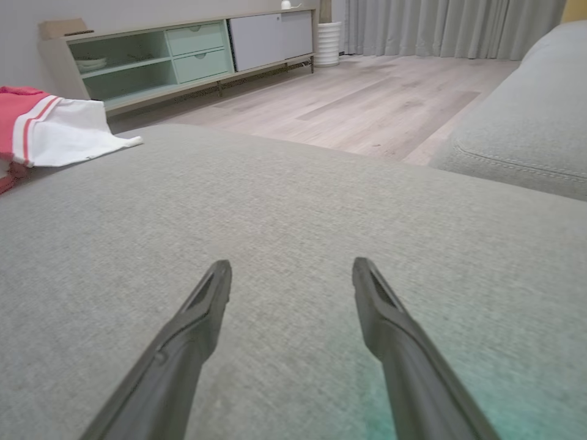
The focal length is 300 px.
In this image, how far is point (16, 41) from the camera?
1530 mm

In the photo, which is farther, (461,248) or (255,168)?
(255,168)

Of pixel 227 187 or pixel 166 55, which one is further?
pixel 166 55

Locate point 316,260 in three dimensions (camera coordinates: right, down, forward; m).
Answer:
(0.011, 0.020, 0.149)

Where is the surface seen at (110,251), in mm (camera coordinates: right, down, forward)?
(-107, 18, 172)

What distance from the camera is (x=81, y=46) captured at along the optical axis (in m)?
1.629

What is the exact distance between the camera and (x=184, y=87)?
6.391 feet

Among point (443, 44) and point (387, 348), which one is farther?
point (443, 44)

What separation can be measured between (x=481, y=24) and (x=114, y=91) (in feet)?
10.043

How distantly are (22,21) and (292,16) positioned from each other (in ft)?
5.770

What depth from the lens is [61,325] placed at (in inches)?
5.10

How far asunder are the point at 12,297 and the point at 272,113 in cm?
181.9

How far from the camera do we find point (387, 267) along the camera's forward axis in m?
0.140

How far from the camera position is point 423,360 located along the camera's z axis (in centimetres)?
6.4

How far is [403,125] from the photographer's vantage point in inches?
58.03

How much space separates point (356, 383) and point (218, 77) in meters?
2.327

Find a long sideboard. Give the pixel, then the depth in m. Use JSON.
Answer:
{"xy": [170, 55], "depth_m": 1.835}

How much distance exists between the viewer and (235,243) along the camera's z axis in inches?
6.56
